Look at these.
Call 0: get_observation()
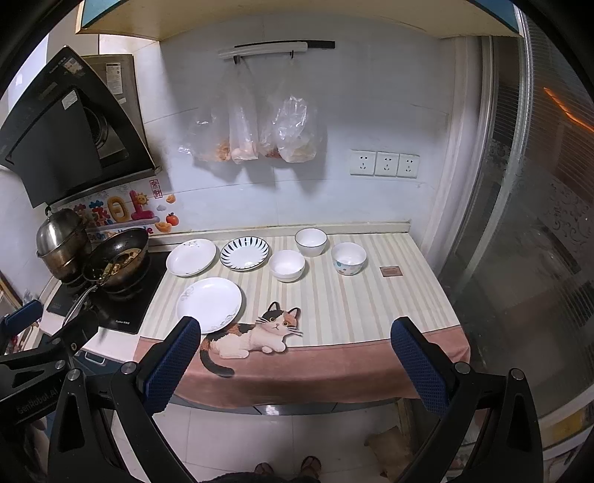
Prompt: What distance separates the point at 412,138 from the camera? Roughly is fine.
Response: 66 centimetres

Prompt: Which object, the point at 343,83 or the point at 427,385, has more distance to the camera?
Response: The point at 343,83

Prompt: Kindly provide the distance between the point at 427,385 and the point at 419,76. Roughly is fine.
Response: 85 centimetres

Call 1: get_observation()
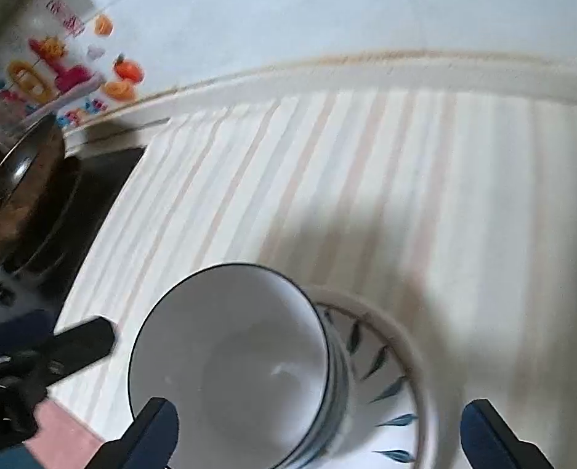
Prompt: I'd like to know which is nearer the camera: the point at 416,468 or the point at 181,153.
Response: The point at 416,468

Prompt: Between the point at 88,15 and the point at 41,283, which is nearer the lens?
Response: The point at 88,15

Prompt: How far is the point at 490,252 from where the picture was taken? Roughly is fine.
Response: 27 centimetres

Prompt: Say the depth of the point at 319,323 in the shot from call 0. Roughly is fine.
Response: 61 centimetres

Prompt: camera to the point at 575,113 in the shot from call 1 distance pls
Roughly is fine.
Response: 30 centimetres

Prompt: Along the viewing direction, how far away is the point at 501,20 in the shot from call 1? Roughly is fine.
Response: 29 centimetres

